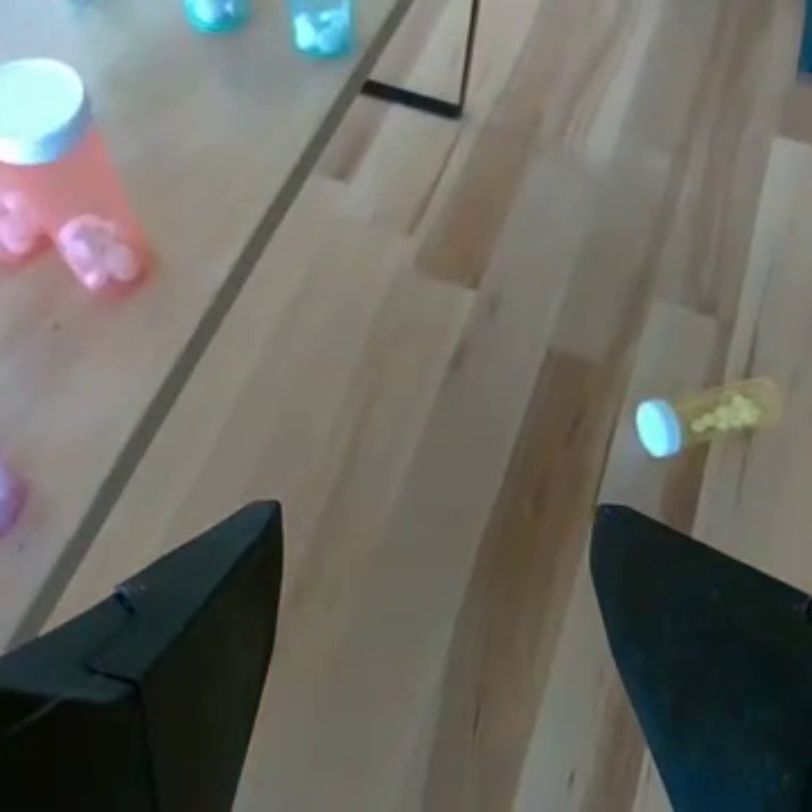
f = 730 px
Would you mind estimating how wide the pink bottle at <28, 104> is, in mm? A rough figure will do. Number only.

23

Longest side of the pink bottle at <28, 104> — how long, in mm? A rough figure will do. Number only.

62

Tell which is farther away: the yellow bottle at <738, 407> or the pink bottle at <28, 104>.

yellow bottle

